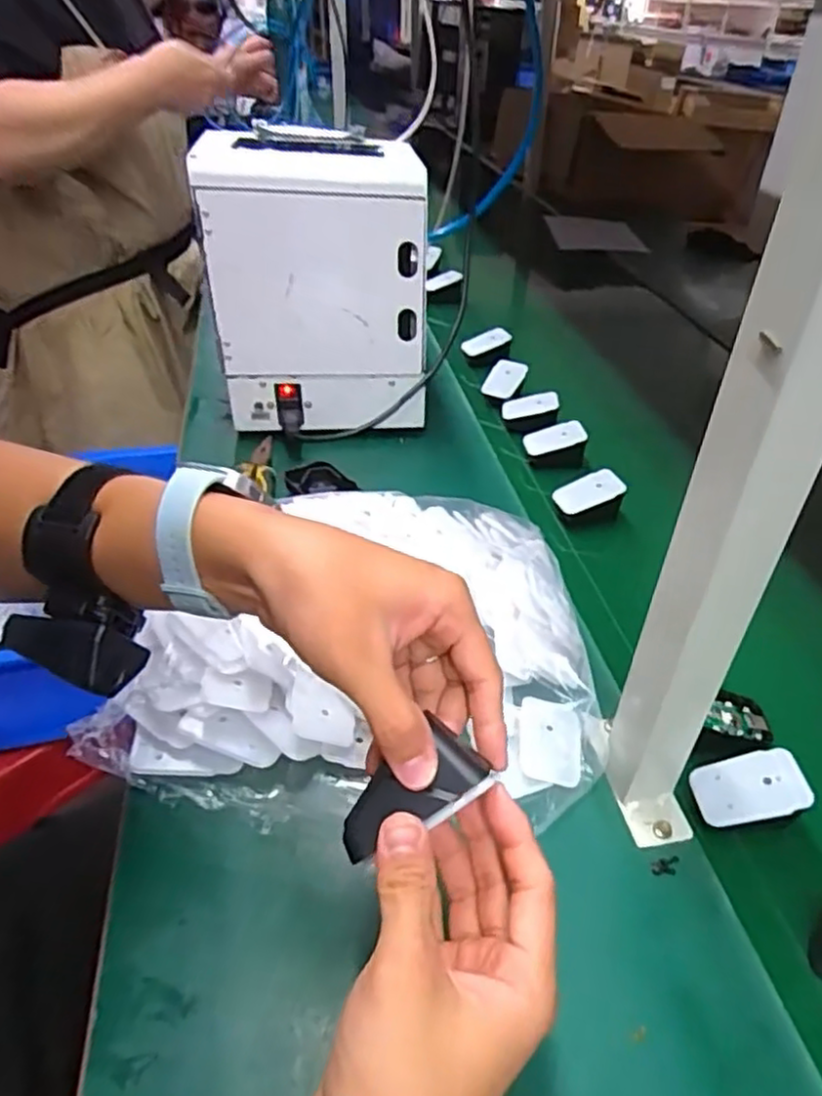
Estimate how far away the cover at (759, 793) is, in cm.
44.8
